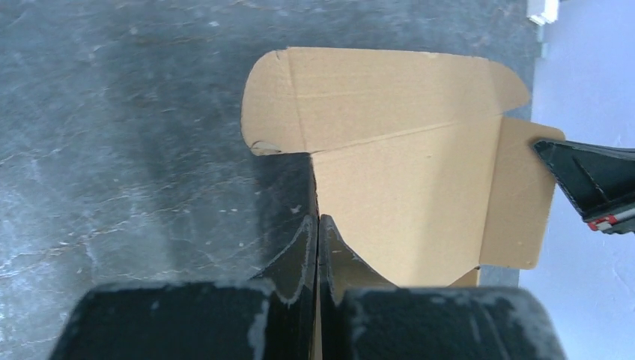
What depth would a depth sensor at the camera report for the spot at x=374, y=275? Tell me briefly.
The camera is 3.2 in from the spot at x=374, y=275.
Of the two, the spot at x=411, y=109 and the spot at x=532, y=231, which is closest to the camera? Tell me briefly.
The spot at x=411, y=109 is closest.
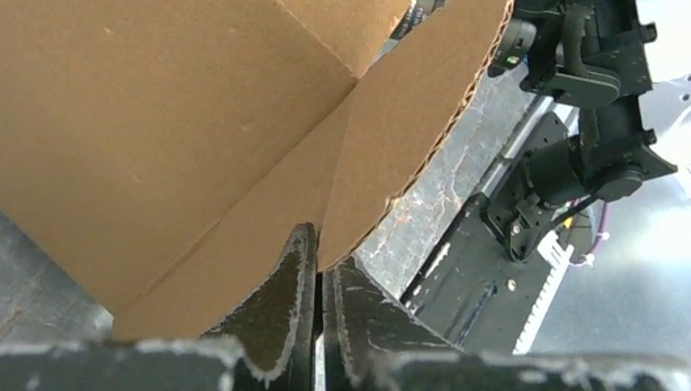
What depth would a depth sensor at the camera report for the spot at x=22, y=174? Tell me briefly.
The camera is 10.5 in from the spot at x=22, y=174.
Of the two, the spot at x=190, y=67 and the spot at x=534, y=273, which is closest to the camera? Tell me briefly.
The spot at x=190, y=67 is closest.
